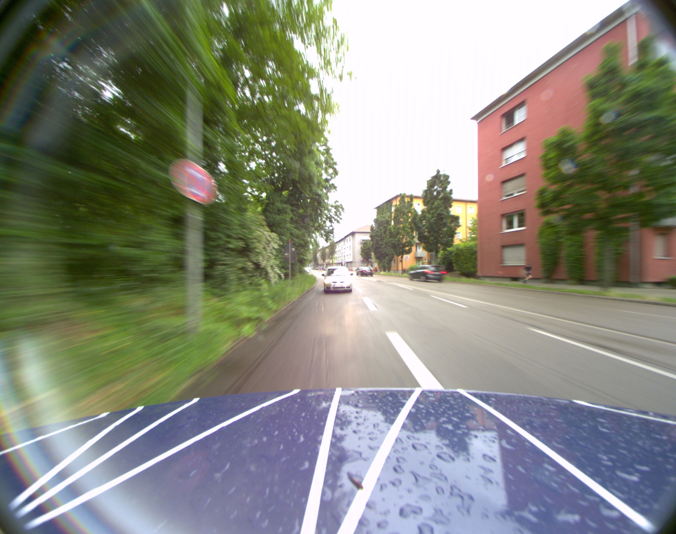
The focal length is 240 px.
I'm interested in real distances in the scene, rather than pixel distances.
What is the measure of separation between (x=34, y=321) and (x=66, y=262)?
1304mm

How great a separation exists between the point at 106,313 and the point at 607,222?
57.9 feet

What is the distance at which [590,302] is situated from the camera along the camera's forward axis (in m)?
9.85

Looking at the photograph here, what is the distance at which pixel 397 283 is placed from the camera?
19.9 metres

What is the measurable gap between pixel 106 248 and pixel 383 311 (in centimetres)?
718

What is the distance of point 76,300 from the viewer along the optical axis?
3492mm

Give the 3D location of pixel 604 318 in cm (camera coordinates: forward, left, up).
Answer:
(685, -764, -141)

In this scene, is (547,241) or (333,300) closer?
(333,300)

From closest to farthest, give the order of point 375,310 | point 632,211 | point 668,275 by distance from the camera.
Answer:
point 375,310
point 632,211
point 668,275

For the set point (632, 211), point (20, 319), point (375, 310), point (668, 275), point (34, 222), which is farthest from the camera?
point (668, 275)

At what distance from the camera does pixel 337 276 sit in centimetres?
1651

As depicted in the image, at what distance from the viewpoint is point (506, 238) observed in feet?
64.2

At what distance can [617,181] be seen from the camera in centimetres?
1053

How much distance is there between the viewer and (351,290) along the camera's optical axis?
1530 cm

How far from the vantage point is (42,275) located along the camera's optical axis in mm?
2885

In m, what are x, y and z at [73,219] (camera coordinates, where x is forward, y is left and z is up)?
(3.92, 4.39, 0.83)

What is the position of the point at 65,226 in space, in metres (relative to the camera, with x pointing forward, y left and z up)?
(3.01, 3.48, 0.54)

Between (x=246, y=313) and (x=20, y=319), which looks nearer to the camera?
(x=20, y=319)

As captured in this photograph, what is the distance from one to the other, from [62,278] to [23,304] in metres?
1.32

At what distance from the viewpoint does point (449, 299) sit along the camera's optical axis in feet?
35.6

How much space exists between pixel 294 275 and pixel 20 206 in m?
17.2

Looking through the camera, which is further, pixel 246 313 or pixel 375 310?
pixel 375 310

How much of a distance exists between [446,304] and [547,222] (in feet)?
43.9
